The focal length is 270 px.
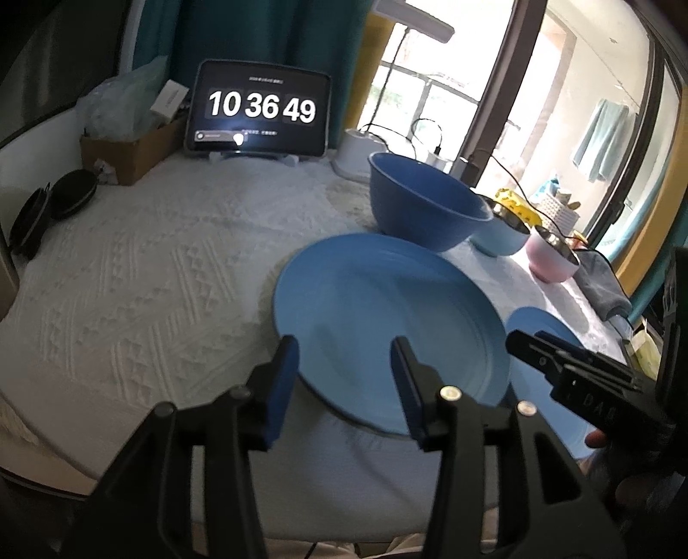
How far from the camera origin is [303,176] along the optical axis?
38.3 centimetres

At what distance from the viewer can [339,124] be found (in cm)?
44.8

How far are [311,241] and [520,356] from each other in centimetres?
21.8

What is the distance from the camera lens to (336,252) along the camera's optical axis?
233mm

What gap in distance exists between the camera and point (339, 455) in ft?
0.425

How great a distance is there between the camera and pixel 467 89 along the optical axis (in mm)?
1548

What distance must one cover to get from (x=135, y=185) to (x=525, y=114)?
8.598ft

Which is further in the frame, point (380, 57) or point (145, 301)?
point (380, 57)

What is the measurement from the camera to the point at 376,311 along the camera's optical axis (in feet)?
0.699

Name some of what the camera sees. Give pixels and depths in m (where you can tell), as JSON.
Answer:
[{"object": "cardboard box", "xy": [129, 146]}, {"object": "white cloth", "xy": [129, 301], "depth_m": 0.155}, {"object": "large blue plate", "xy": [387, 327], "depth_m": 0.204}]

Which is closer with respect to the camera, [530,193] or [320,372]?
[320,372]

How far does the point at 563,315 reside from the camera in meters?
0.311

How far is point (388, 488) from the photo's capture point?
0.119m

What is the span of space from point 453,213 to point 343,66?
36.2 cm

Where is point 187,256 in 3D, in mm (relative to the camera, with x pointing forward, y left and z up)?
(206, 138, 19)

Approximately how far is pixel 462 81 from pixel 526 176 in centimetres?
104.1

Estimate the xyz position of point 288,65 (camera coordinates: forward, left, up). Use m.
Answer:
(0.365, 0.100, 0.393)

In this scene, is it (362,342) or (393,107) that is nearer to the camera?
(362,342)
